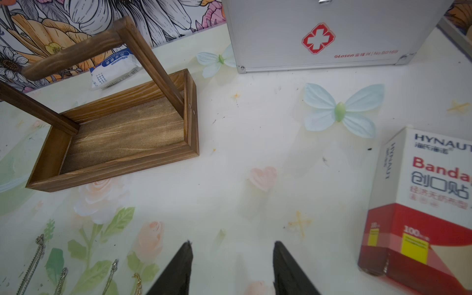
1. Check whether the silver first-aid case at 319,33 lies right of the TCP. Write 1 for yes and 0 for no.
1
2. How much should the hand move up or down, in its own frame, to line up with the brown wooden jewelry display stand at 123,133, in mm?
22 mm down.
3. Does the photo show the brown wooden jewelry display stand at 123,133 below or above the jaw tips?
Above.
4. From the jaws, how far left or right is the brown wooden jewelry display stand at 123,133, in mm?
216 mm to the left.
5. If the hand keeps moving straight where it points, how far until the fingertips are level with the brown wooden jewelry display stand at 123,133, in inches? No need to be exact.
10 in.
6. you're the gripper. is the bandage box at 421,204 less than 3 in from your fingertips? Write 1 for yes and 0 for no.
0
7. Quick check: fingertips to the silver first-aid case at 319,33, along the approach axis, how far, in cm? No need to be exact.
21 cm.
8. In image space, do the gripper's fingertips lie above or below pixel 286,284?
Above.
